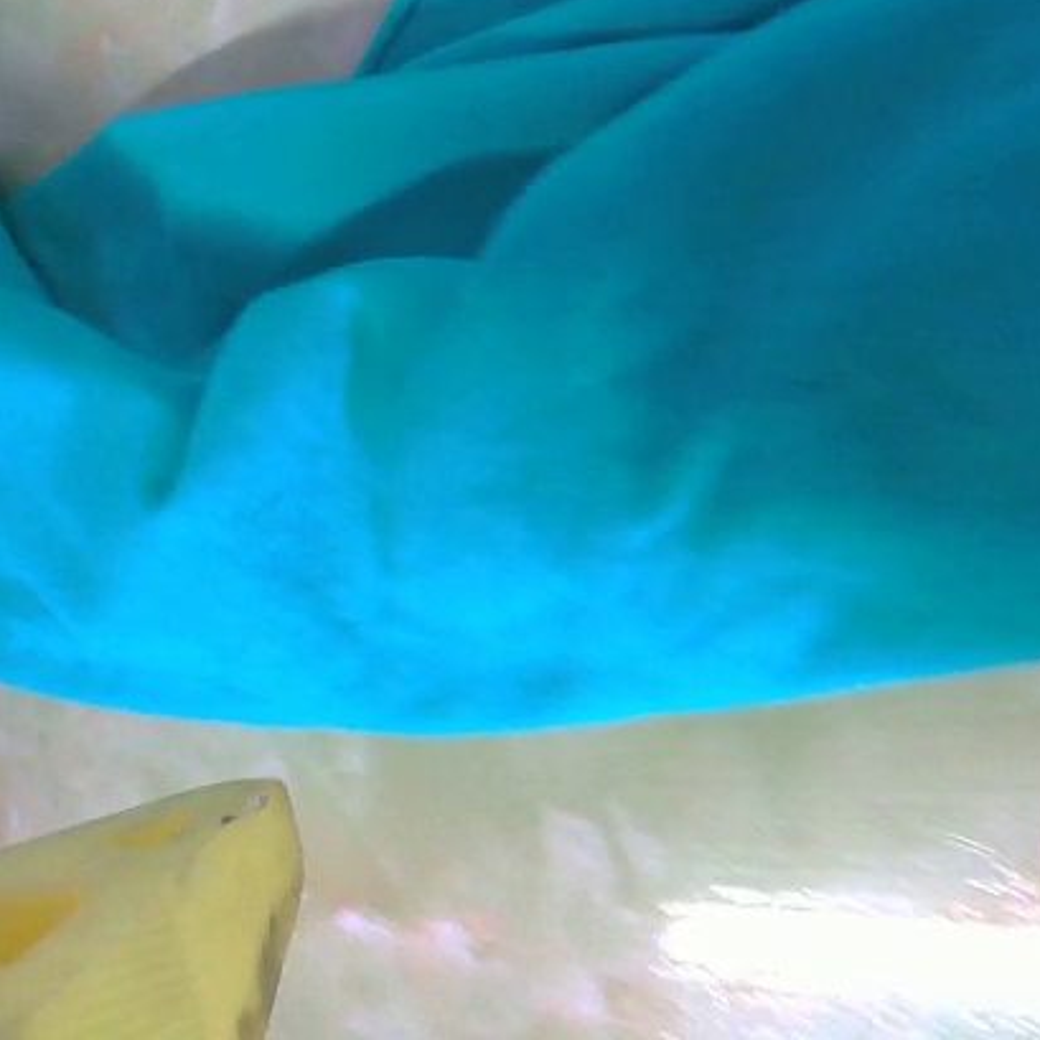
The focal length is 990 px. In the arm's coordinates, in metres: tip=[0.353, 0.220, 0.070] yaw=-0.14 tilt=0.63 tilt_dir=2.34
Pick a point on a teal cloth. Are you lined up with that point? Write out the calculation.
Teal cloth: at (848, 253)
Spot straight below the gripper: (824, 697)
Offset right in the image ≈ 0.005 m
Offset up in the image ≈ 0.056 m
Image right, in the arm's axes = (cos(yaw), sin(yaw)) = (cos(-0.14), sin(-0.14)) = (0.990, -0.140)
Image up, in the arm's axes = (-sin(yaw), cos(yaw)) = (0.140, 0.990)
Move = offset right × image right + offset up × image up = 0.005 × (0.990, -0.140) + 0.056 × (0.140, 0.990) = (0.013, 0.055) m
New position = tip + move = (0.353, 0.220) + (0.013, 0.055) = (0.366, 0.275) m
Length of the move = √(0.013² + 0.055²) = 0.057 m
Lined up (within 0.02 m)? 0.057 ≥ 0.02, so no
